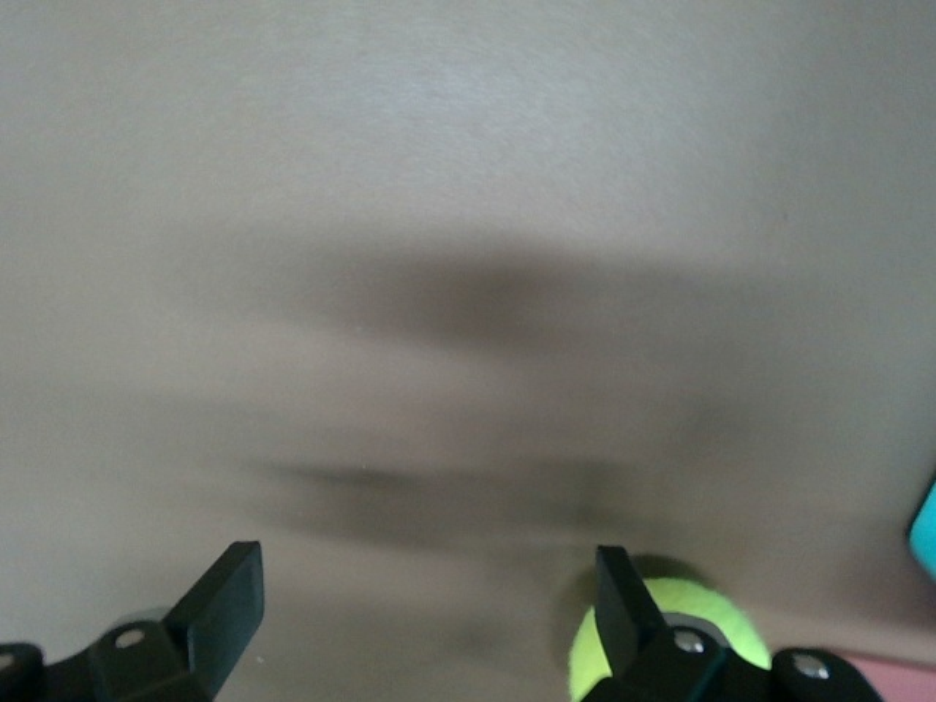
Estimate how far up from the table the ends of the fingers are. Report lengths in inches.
2.0

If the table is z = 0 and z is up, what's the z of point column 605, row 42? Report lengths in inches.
0.0

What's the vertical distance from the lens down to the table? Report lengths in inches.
7.4

